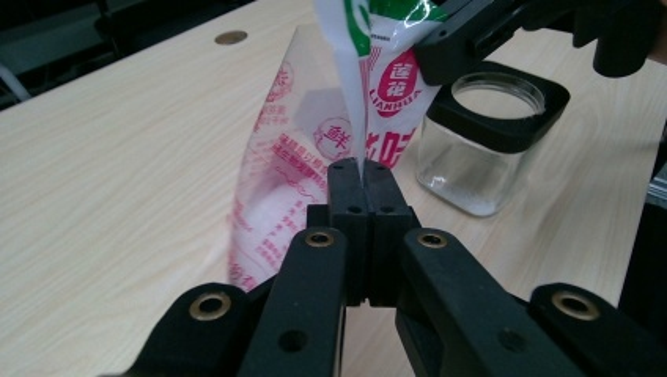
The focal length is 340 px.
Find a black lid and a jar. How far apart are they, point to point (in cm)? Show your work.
Black lid: pixel (508, 135), depth ≈ 19.5 cm
Jar: pixel (479, 146), depth ≈ 21.6 cm
Gap across the image ≈ 0.9 cm
Depth gap = 21.6 − 19.5 = 2.1 cm
Straight-line distance = √(gap across the image² + depth gap²) = √(0.9² + 2.1²) = 2.3 cm
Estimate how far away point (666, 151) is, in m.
0.33
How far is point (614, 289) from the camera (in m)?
0.21
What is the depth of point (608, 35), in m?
0.17
